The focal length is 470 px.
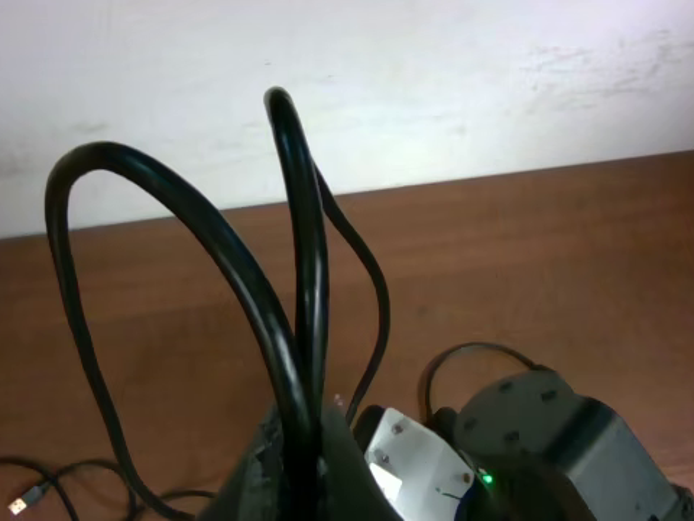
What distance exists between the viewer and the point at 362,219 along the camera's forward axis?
67.0cm

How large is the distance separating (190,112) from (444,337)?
0.400 metres

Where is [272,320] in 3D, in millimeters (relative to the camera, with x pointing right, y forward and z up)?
(-12, 77, -10)

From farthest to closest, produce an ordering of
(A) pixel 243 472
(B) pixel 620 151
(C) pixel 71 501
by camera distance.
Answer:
(B) pixel 620 151
(C) pixel 71 501
(A) pixel 243 472

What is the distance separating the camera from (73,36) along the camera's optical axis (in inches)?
16.82

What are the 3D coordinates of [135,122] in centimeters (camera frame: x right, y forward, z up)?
(-24.4, 52.1, 15.9)

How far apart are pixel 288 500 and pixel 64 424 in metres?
0.565

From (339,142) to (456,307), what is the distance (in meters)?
0.257

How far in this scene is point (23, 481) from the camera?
47.4 centimetres

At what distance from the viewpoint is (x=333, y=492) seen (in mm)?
61

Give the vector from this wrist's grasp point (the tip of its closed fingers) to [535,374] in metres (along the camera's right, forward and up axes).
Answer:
(0.096, 0.131, -0.019)

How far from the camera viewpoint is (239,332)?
0.573m

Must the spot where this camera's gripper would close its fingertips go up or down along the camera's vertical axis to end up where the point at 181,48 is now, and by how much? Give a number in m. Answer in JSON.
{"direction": "up", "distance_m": 0.247}

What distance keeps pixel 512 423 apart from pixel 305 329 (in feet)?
0.507

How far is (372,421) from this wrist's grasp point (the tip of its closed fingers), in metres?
0.209

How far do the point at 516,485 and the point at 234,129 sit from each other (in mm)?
485

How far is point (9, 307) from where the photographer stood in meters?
0.582

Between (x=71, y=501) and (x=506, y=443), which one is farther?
(x=71, y=501)

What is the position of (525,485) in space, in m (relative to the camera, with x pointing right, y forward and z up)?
(0.071, 0.193, -0.090)

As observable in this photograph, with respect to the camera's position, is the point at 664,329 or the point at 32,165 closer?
the point at 32,165

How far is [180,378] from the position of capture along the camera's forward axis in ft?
1.774

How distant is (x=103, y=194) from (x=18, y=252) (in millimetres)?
159

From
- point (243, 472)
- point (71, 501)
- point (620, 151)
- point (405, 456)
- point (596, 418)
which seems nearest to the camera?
point (243, 472)

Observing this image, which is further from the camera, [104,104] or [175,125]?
[175,125]

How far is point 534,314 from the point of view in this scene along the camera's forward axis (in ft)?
1.960

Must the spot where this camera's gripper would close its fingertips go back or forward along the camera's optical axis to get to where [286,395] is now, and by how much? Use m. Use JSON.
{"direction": "back", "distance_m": 0.018}

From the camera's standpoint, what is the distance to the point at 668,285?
0.624 metres
